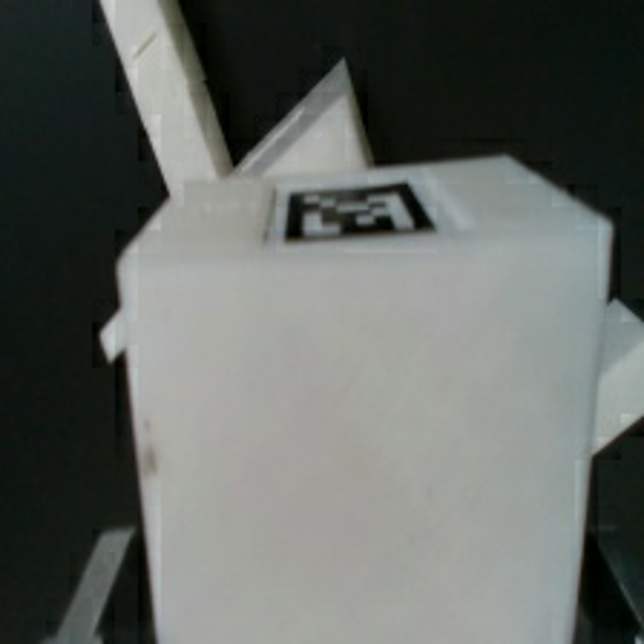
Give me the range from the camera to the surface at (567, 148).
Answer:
21.8 cm.
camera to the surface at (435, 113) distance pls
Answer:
21.6 cm.
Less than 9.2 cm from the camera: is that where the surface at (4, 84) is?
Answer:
No.
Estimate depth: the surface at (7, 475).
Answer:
25.0 cm.
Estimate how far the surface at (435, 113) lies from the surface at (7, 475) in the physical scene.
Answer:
25.3 cm.
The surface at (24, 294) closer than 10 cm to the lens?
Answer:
No.
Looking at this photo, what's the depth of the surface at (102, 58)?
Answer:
21.2 cm.
